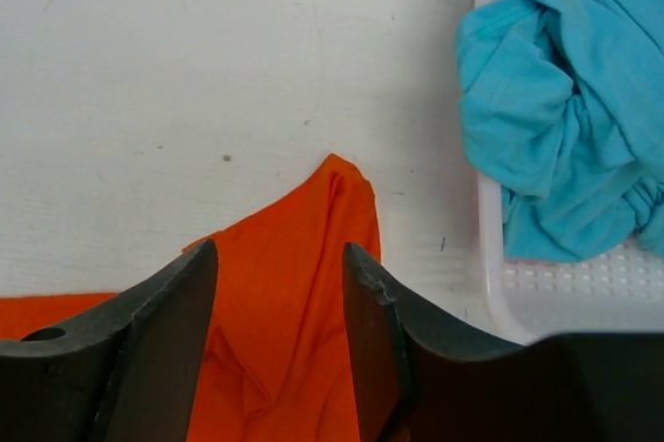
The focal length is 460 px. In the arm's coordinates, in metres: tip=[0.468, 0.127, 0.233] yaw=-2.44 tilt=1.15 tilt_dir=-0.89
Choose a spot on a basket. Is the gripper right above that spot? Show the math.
Basket: at (617, 292)
Going straight down, the gripper lands at: (276, 292)
Error right in the image ~ 0.274 m
Error up in the image ~ 0.005 m
Image right, in the arm's axes = (cos(yaw), sin(yaw)) = (cos(-2.44), sin(-2.44)) = (-0.764, -0.645)
Image up, in the arm's axes = (-sin(yaw), cos(yaw)) = (0.645, -0.764)
Move = error right * image right + error up * image up = 0.274 * (-0.764, -0.645) + 0.005 * (0.645, -0.764) = (-0.206, -0.181) m
New position = tip + move = (0.468, 0.127) + (-0.206, -0.181) = (0.262, -0.054) m
Distance to move = sqrt((-0.206)**2 + (-0.181)**2) = 0.274 m
Lined up (within 0.02 m)? 0.274 >= 0.02, so no
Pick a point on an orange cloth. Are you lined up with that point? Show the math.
Orange cloth: at (275, 401)
Going straight down, the gripper lands at: (276, 292)
Error right in the image ~ 0.001 m
Error up in the image ~ -0.075 m
Image right, in the arm's axes = (cos(yaw), sin(yaw)) = (cos(-2.44), sin(-2.44)) = (-0.764, -0.645)
Image up, in the arm's axes = (-sin(yaw), cos(yaw)) = (0.645, -0.764)
Move = error right * image right + error up * image up = 0.001 * (-0.764, -0.645) + (-0.075) * (0.645, -0.764) = (-0.049, 0.057) m
New position = tip + move = (0.468, 0.127) + (-0.049, 0.057) = (0.419, 0.184) m
Distance to move = sqrt((-0.049)**2 + 0.057**2) = 0.075 m
Lined up (within 0.02 m)? 0.075 >= 0.02, so no
